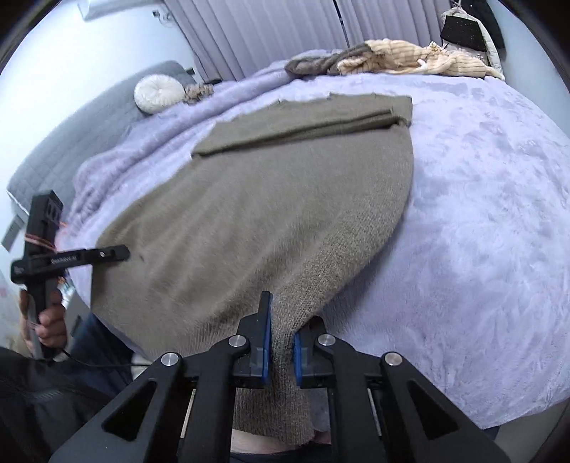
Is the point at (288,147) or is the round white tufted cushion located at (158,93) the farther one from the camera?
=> the round white tufted cushion located at (158,93)
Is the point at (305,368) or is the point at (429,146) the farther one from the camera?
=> the point at (429,146)
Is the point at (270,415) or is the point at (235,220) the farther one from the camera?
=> the point at (235,220)
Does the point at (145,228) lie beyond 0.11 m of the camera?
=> yes
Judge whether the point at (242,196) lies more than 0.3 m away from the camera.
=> no
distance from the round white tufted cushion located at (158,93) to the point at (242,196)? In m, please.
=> approximately 1.413 m
